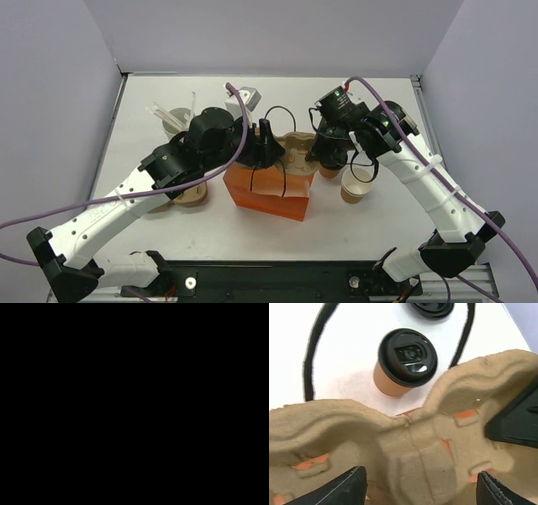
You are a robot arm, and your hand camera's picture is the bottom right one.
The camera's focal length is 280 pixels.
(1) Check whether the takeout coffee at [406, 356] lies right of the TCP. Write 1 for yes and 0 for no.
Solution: 0
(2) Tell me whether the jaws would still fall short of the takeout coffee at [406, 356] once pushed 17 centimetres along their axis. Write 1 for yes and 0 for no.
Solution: 1
